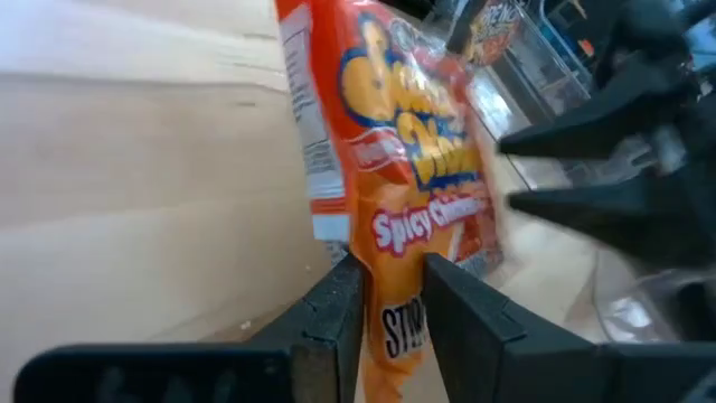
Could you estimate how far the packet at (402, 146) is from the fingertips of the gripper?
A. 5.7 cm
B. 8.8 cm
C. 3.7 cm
C.
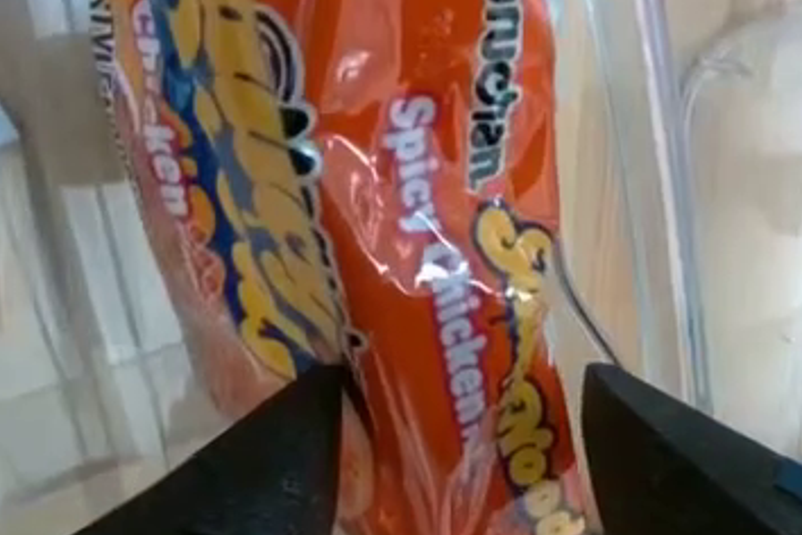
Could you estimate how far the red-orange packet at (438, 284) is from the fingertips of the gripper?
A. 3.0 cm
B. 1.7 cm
A.
